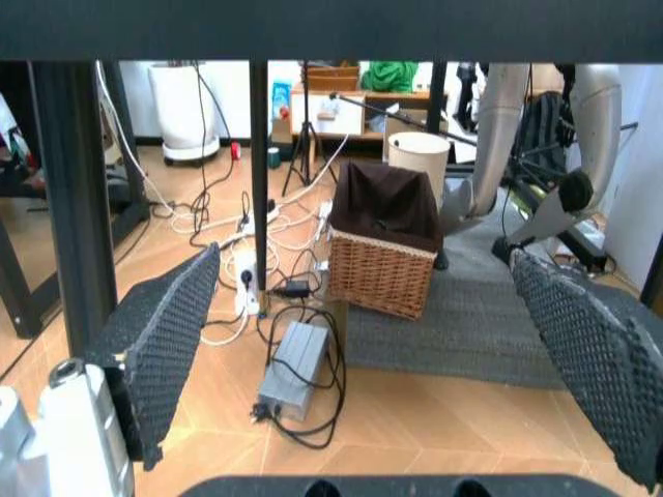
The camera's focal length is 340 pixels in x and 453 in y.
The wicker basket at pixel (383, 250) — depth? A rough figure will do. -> 1.0 meters
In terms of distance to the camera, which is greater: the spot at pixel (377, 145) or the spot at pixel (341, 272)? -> the spot at pixel (377, 145)
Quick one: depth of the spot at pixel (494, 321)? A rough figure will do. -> 1.0 meters
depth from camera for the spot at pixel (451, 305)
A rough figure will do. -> 1.1 meters
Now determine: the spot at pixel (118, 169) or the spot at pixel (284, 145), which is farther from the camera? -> the spot at pixel (284, 145)
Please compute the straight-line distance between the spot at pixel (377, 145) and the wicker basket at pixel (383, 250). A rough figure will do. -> 1.6 meters
